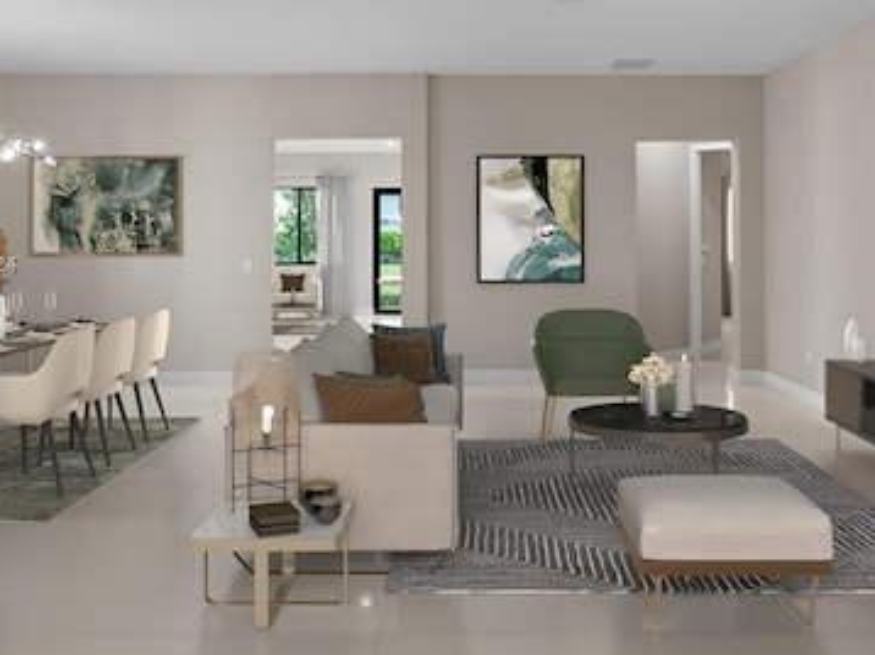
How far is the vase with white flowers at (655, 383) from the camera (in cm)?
521.9
